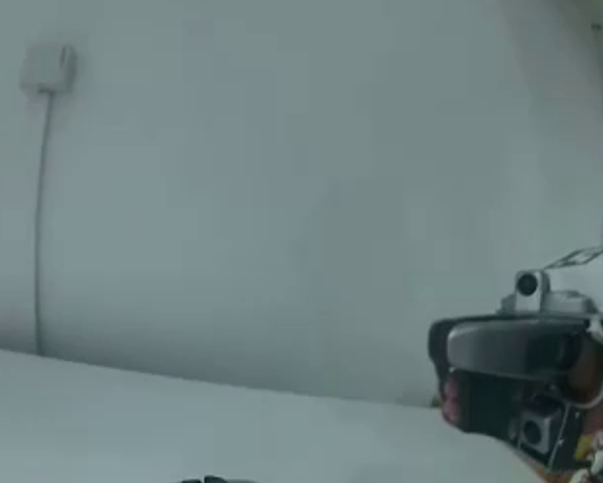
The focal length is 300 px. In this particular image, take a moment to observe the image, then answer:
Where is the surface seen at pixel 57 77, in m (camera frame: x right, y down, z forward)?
(-0.362, -0.309, 0.381)

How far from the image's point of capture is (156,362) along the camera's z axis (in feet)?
1.561

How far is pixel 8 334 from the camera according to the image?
13.87 inches

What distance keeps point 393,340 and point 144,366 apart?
1.815 ft

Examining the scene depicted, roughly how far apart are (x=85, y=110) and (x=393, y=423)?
73.7 cm

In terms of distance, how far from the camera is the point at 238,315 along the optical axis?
0.538m

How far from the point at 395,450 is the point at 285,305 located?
31.6 centimetres

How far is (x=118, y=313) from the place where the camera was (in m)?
0.448

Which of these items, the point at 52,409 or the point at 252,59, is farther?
the point at 252,59

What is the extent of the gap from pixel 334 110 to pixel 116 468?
66.2cm

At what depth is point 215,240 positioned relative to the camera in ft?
1.695

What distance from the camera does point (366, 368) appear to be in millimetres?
662

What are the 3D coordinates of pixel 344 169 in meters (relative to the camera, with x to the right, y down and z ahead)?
(0.084, -0.136, 0.611)

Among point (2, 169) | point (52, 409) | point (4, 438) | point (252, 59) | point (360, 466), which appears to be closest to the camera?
point (4, 438)

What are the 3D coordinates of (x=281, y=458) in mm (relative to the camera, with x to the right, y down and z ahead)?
(-6, 249, 293)

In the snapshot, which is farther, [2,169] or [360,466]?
[2,169]

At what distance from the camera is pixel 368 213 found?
2.088 ft

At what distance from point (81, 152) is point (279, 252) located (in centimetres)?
39.4

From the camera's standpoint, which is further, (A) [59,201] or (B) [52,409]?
(A) [59,201]

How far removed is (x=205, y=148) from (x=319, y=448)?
49.8 centimetres

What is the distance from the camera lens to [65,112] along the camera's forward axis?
40.7 cm

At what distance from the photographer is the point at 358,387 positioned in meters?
0.656

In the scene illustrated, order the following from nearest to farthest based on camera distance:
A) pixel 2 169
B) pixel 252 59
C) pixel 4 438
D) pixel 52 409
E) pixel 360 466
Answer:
1. pixel 4 438
2. pixel 52 409
3. pixel 360 466
4. pixel 2 169
5. pixel 252 59
